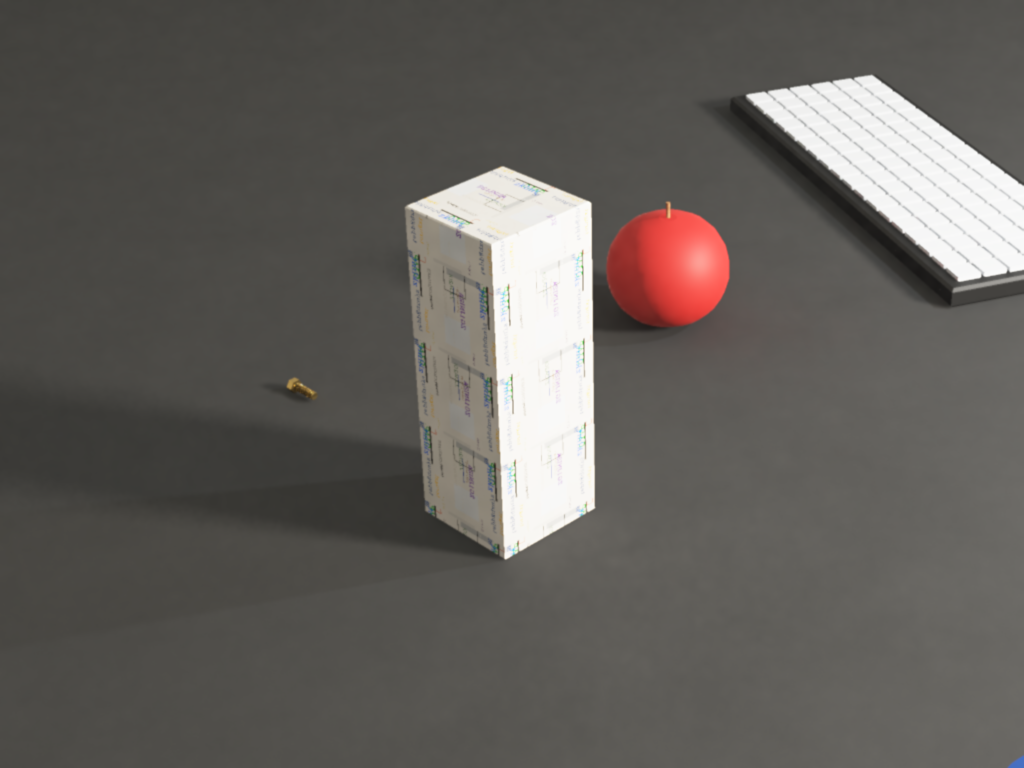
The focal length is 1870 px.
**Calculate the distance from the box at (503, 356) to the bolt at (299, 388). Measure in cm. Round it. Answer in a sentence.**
A straight line from the box at (503, 356) to the bolt at (299, 388) would be 25 centimetres long.

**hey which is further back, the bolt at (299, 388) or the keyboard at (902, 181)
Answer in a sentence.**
Between the bolt at (299, 388) and the keyboard at (902, 181), the object deeper in the scene is the keyboard.

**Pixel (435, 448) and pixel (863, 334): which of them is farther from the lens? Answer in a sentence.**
Comparing pixel (863, 334) and pixel (435, 448), the more distant object is pixel (863, 334).

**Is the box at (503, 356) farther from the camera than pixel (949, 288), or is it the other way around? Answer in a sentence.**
Of the box at (503, 356) and pixel (949, 288), the one sitting further away is pixel (949, 288).

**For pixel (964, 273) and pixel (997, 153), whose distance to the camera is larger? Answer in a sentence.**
Looking at pixel (964, 273) and pixel (997, 153), the one further back is pixel (997, 153).

